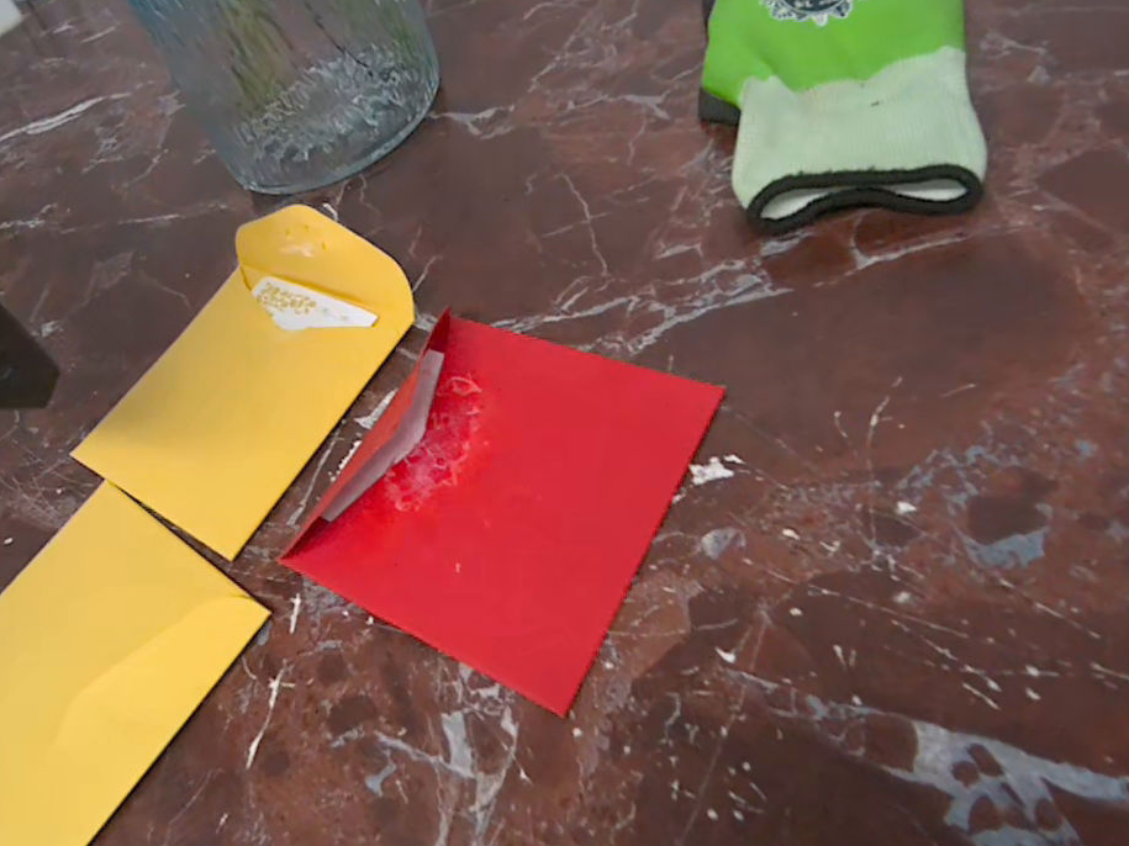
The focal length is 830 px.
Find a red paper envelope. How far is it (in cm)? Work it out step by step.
Pixel: (486, 519)
Edges: (422, 639), (567, 349)
Apparent span = sqrt((567 - 422)**2 + (639 - 349)**2) = 324 px
True span ~ 10.8 cm
Depth = focal length * true span / apparent span = 830 * 10.8 / 324 = 27.7 cm
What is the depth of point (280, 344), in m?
0.347
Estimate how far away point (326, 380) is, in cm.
32.6
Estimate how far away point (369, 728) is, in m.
0.238
